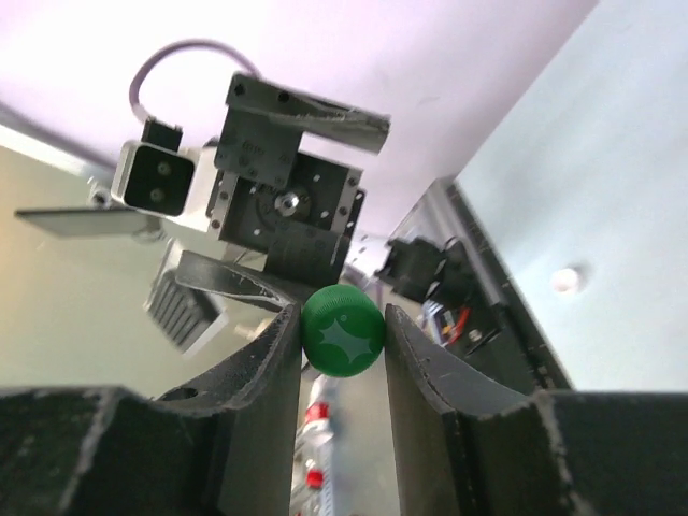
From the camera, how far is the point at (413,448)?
Roughly 0.071 meters from the viewpoint.
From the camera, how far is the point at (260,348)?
Roughly 0.098 meters from the viewpoint.
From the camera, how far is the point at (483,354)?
Roughly 0.568 meters from the viewpoint.
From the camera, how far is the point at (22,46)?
Roughly 0.671 meters from the viewpoint.
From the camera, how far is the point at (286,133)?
Roughly 0.274 meters from the viewpoint.
